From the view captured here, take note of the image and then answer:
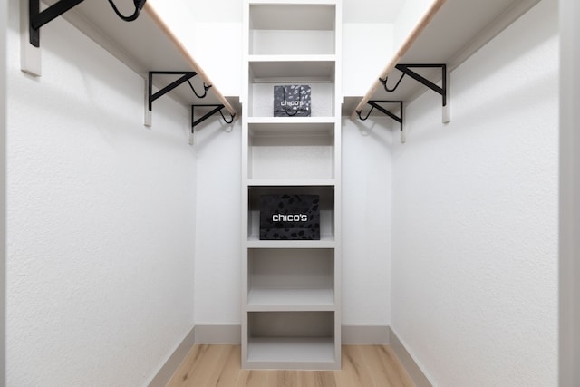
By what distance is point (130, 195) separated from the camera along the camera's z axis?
3.85 ft

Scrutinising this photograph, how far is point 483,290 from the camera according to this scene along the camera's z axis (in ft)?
3.19

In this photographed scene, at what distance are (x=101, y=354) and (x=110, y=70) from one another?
94 cm

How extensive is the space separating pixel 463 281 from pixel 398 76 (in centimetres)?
86

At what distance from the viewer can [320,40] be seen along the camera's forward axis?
6.29ft

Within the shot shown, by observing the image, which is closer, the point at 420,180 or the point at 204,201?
the point at 420,180

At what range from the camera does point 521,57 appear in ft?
2.71

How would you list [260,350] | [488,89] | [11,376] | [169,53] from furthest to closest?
[260,350], [169,53], [488,89], [11,376]

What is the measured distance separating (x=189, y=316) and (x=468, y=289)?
5.03 ft

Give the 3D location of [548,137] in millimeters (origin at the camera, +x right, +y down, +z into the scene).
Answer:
(605, -131, 729)

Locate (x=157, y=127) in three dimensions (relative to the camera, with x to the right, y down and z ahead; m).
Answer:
(-0.60, -0.30, 1.41)

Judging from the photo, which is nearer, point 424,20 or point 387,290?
point 424,20

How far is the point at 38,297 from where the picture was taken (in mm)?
755

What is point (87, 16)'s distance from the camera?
90cm

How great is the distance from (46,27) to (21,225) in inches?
19.5

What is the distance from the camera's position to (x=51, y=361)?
0.80 m

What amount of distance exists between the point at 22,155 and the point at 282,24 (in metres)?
1.56

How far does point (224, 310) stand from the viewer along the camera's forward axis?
6.48 feet

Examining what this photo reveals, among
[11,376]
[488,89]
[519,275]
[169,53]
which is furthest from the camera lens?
[169,53]

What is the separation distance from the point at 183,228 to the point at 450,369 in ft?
4.65

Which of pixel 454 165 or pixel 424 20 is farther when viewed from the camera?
pixel 454 165

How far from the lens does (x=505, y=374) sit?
0.87 meters

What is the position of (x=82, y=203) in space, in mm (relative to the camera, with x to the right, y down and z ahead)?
(-608, 29, 916)
